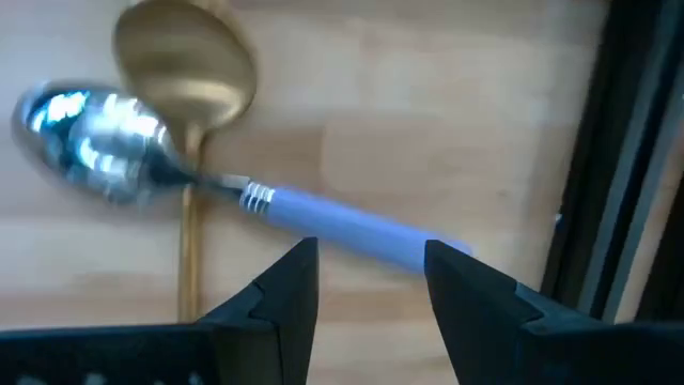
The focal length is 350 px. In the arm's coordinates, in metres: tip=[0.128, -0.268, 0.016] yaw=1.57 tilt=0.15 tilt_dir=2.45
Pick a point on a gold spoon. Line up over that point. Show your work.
Gold spoon: at (182, 51)
Going straight down, the gripper lands at: (371, 227)
Gap right in the picture ≈ -0.060 m
Gap up in the picture ≈ 0.061 m
Picture right, in the arm's axes = (cos(yaw), sin(yaw)) = (cos(1.57), sin(1.57)) = (0.001, 1.000)
Picture up, in the arm's axes = (-sin(yaw), cos(yaw)) = (-1.000, 0.001)
Move = gap right · picture right + gap up · picture up = -0.060 · (0.001, 1.000) + 0.061 · (-1.000, 0.001) = (-0.061, -0.060) m
Goal = tip + move = (0.128, -0.268) + (-0.061, -0.060) = (0.067, -0.328) m
Distance to move = √((-0.061)² + (-0.060)²) = 0.086 m
Lined up already (within 0.02 m)? 0.086 ≥ 0.02, so no
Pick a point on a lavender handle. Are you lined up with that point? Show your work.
Lavender handle: at (300, 212)
Going straight down, the gripper lands at: (371, 227)
Gap right in the picture ≈ -0.026 m
Gap up in the picture ≈ 0.007 m
Picture right, in the arm's axes = (cos(yaw), sin(yaw)) = (cos(1.57), sin(1.57)) = (0.001, 1.000)
Picture up, in the arm's axes = (-sin(yaw), cos(yaw)) = (-1.000, 0.001)
Move = gap right · picture right + gap up · picture up = -0.026 · (0.001, 1.000) + 0.007 · (-1.000, 0.001) = (-0.007, -0.026) m
Goal = tip + move = (0.128, -0.268) + (-0.007, -0.026) = (0.121, -0.294) m
Distance to move = √((-0.007)² + (-0.026)²) = 0.027 m
Lined up (within 0.02 m)? 0.027 ≥ 0.02, so no
